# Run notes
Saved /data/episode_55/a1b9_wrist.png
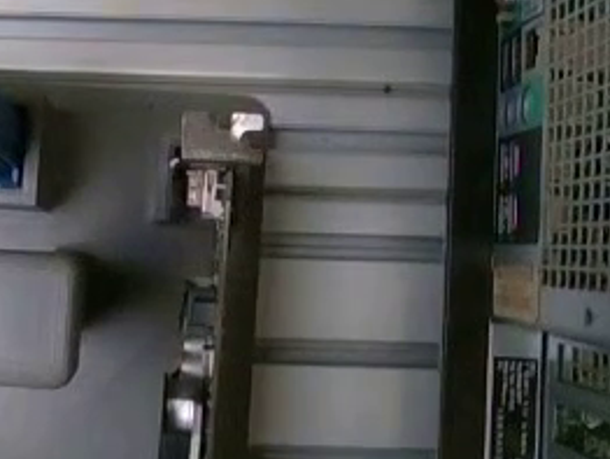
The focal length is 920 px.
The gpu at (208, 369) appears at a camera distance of 0.263 metres.
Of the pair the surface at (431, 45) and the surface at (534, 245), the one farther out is the surface at (431, 45).
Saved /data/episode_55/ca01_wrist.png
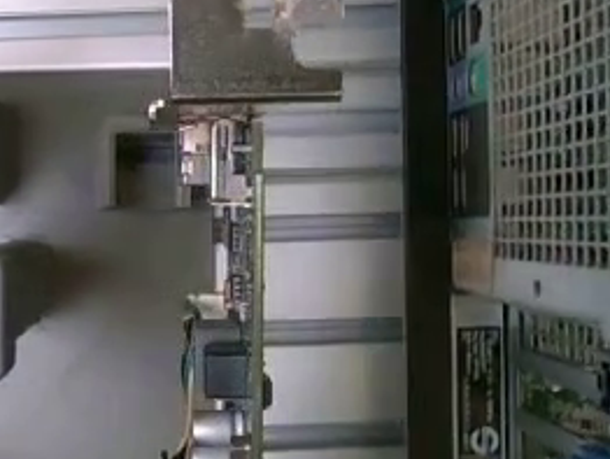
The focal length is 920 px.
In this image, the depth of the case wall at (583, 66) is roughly 0.237 metres.
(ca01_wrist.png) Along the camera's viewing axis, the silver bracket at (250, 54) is 0.130 metres out.
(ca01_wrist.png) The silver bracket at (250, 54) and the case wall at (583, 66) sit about 0.130 metres from each other.
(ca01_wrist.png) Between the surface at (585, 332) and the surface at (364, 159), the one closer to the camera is the surface at (585, 332).
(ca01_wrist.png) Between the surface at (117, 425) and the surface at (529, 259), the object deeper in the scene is the surface at (117, 425).
